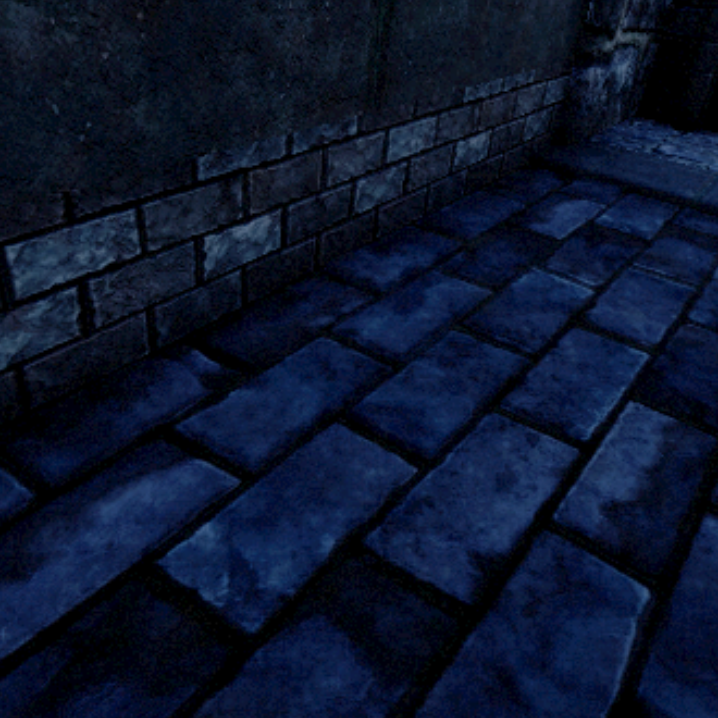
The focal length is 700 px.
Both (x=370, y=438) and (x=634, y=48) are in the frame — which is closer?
(x=370, y=438)

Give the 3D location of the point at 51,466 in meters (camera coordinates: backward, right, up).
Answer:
(-1.54, -0.68, -0.24)

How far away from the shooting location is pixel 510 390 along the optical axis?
1.99 m

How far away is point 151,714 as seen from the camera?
1.13 m

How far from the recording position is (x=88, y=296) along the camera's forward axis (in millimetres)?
1704

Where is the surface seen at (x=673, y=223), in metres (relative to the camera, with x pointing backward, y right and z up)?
(-3.34, 1.51, 0.65)

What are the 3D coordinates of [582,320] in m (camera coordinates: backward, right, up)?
(-2.41, 0.77, 0.13)

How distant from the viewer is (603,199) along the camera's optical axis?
11.5 feet

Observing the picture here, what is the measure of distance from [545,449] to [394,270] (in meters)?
0.99

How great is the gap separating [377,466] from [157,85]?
1032mm

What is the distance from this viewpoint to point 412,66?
2.49 m

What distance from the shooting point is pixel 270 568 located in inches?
53.7

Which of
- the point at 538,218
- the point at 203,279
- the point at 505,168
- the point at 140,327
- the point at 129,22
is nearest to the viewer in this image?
the point at 129,22

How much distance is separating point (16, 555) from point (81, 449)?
302 mm

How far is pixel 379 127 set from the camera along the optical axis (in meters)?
2.48

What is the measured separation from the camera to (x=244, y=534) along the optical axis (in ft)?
4.70

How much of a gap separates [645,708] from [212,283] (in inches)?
59.4

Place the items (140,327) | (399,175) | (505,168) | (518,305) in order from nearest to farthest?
(140,327) < (518,305) < (399,175) < (505,168)

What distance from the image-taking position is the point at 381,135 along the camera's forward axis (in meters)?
2.51

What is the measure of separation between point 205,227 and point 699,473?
1.46 m

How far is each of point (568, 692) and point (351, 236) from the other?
1789 mm

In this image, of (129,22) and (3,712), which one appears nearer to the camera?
(3,712)

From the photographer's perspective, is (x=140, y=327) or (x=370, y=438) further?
(x=140, y=327)
